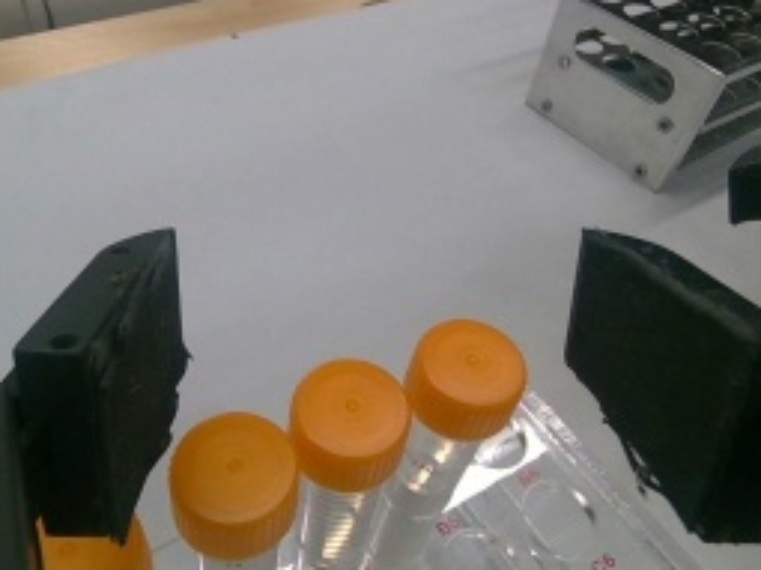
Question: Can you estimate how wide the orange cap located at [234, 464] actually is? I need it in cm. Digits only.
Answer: 1.9

